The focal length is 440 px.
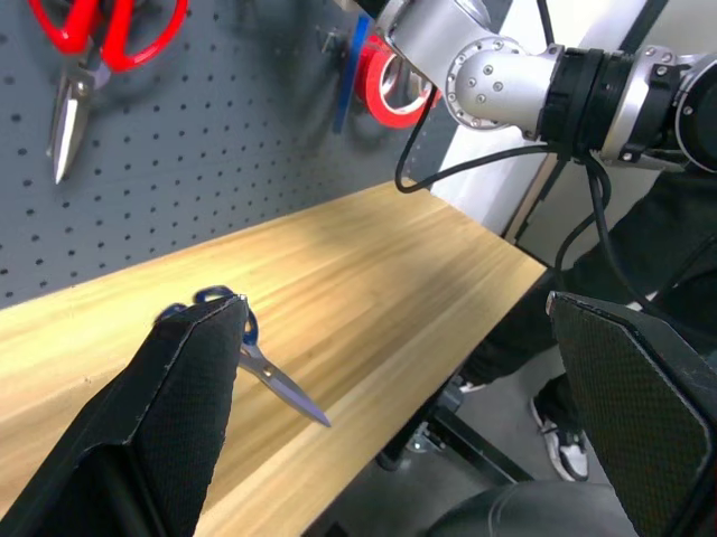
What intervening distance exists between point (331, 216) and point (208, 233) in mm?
175

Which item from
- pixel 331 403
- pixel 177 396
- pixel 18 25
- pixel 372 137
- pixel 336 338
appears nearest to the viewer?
pixel 177 396

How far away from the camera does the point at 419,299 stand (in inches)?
20.25

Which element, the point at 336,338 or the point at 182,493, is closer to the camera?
the point at 182,493

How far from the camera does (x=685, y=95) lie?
22.4cm

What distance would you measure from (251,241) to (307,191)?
0.106 meters

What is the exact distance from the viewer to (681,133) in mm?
230

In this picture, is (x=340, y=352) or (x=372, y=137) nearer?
(x=340, y=352)

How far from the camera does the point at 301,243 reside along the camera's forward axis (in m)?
0.531

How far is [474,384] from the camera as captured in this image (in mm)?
1260

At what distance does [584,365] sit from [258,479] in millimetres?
280

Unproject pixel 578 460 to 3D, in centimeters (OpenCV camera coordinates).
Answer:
(60.0, 51.2, 118.6)

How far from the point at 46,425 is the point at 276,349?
0.175 meters

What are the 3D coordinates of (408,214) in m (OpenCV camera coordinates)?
(0.077, -0.086, 0.661)

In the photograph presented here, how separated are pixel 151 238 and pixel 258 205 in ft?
0.421

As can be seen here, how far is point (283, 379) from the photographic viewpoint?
36.9 centimetres

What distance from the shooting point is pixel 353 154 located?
592mm

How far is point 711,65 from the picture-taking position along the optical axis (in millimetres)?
216

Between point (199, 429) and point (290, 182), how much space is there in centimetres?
47.6

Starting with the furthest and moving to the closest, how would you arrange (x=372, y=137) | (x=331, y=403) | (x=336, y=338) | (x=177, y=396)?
1. (x=372, y=137)
2. (x=336, y=338)
3. (x=331, y=403)
4. (x=177, y=396)

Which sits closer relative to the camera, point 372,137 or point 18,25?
point 18,25

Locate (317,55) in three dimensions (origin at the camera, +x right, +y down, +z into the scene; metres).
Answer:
(-0.038, -0.213, 0.431)

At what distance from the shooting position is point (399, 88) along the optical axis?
0.529 meters
